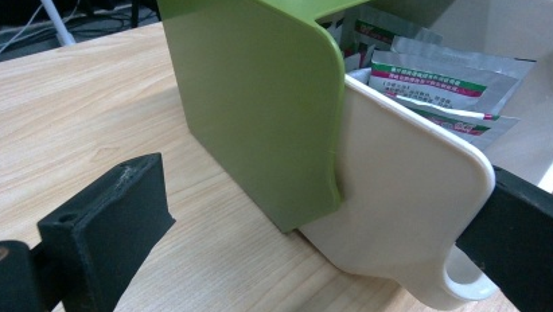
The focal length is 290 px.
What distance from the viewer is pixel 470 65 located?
0.489ft

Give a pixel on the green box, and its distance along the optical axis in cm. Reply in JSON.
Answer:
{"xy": [260, 110], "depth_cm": 13.1}

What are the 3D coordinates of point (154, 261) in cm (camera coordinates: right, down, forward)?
(-7.0, 6.0, 16.5)

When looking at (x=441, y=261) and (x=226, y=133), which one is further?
(x=226, y=133)

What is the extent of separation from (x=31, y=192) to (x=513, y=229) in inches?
9.97

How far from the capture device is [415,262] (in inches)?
3.79

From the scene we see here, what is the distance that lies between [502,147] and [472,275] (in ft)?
0.345

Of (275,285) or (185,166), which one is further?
(185,166)

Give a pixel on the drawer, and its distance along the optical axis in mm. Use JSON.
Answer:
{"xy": [407, 198], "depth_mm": 84}

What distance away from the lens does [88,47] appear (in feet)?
1.061

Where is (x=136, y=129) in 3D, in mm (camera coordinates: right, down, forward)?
(-115, -21, 238)

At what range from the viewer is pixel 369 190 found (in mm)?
95

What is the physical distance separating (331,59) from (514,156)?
0.473 feet

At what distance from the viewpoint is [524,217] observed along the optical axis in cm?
6.1

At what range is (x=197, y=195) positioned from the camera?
0.646 feet

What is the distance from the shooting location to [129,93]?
271mm

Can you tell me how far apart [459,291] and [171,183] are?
174 millimetres

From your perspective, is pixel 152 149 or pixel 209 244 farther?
pixel 152 149

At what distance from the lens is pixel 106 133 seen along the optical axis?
23.4cm
